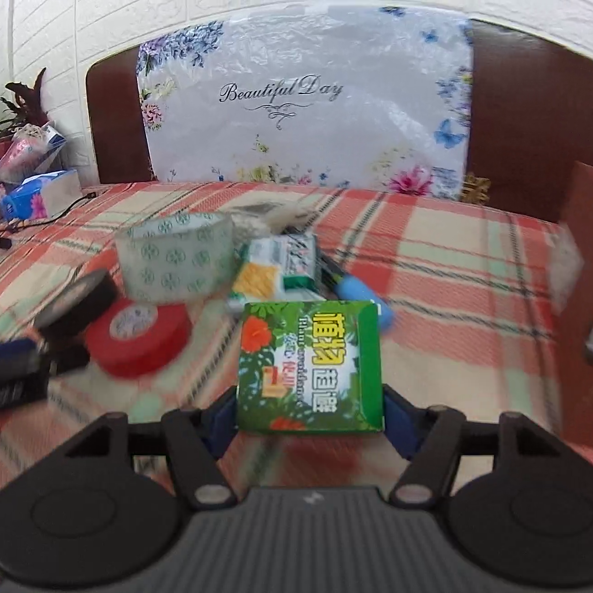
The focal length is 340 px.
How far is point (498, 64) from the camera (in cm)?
25.7
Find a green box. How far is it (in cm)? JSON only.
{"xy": [310, 365], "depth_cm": 12.3}
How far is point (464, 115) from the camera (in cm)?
31.1
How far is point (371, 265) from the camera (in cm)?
25.6
